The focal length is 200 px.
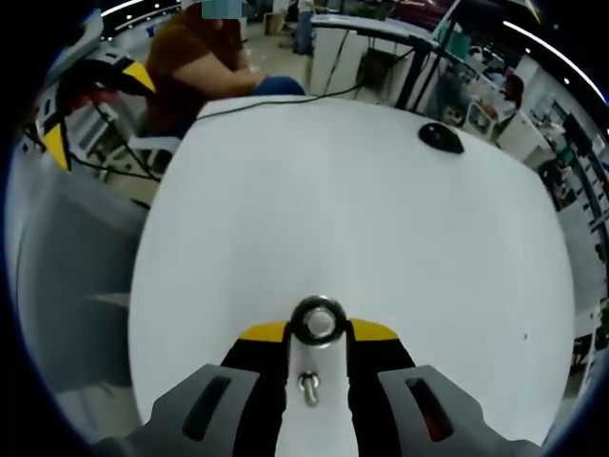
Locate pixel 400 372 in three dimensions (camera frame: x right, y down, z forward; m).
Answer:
(0.031, 0.049, 0.053)

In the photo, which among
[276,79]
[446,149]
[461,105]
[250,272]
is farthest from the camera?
[461,105]

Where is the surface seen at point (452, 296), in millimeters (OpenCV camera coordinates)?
(168, 76, 190)

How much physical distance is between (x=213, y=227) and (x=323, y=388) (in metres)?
0.20

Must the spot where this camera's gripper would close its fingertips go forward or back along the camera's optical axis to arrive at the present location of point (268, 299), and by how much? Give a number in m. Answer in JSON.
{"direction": "forward", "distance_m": 0.055}

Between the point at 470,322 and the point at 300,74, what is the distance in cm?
266.0

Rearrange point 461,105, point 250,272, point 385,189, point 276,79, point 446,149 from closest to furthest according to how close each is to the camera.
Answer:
point 250,272, point 385,189, point 446,149, point 276,79, point 461,105

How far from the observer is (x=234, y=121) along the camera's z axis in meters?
0.29

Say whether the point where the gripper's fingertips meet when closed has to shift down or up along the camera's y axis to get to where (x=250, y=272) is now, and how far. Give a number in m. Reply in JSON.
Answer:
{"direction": "up", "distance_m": 0.022}

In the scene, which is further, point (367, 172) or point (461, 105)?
point (461, 105)

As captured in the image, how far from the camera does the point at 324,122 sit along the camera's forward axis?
29.7 centimetres

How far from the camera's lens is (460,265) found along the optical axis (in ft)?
0.68

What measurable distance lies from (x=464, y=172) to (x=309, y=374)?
15.70 inches

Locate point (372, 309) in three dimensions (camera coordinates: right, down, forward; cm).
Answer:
(6.0, 7.6, 18.2)

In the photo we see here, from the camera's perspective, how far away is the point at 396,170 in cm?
26.2

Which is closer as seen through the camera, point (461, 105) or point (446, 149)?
point (446, 149)

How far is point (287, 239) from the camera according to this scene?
208 mm

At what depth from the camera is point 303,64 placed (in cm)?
207.7

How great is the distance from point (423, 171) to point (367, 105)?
18.8 cm

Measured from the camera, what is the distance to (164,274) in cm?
17.9

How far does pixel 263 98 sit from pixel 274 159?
7.31 inches

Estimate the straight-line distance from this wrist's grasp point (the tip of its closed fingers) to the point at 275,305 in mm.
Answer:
66

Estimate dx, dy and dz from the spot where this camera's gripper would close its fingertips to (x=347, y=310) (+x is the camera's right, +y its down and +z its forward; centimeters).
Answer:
(3.1, 1.3, 5.5)

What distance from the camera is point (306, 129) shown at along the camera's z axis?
28.6 centimetres

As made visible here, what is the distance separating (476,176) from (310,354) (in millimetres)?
413

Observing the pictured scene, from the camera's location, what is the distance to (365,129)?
0.30 metres
